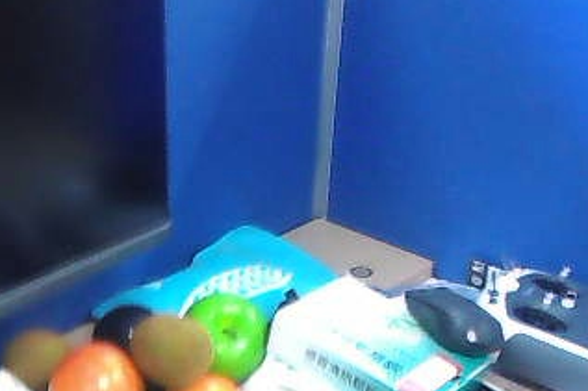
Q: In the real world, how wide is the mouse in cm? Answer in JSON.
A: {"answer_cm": 4.6}
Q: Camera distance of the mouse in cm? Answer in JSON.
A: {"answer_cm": 68.0}
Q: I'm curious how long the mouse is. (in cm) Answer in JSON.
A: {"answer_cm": 8.9}
